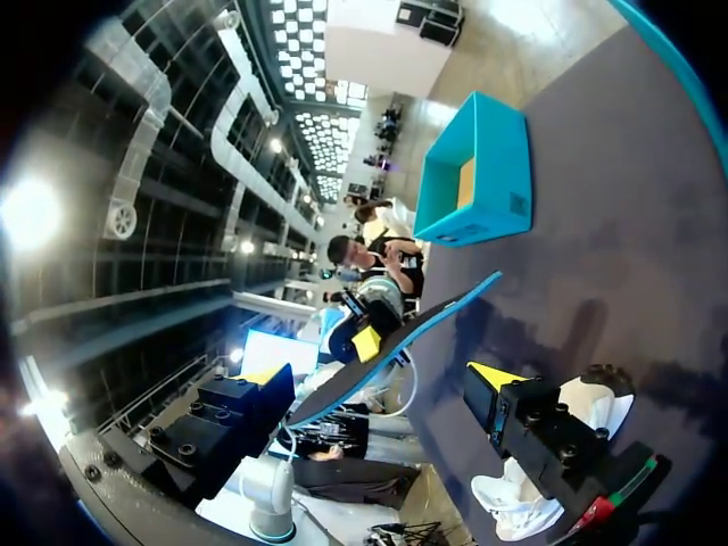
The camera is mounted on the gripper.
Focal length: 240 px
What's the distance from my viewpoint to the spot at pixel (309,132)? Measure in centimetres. 671.6cm
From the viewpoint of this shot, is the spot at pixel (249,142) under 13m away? yes
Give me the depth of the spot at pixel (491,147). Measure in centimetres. 37.1cm
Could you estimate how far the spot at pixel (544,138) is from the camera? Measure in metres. 0.337m
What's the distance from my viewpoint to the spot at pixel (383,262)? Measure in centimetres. 156.3cm
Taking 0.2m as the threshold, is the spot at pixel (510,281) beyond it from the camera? yes
